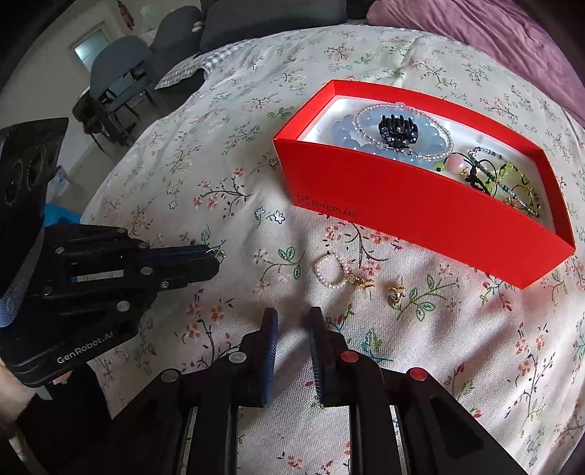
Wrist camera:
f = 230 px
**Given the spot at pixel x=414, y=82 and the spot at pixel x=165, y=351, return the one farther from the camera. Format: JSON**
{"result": "spot at pixel x=414, y=82"}

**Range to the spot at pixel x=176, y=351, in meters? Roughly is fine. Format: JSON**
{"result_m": 0.12}

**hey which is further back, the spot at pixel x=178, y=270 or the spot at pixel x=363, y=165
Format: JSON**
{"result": "spot at pixel x=178, y=270"}

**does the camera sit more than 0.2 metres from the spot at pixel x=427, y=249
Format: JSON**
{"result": false}

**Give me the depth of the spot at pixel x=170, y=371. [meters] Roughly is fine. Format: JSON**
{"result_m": 0.07}

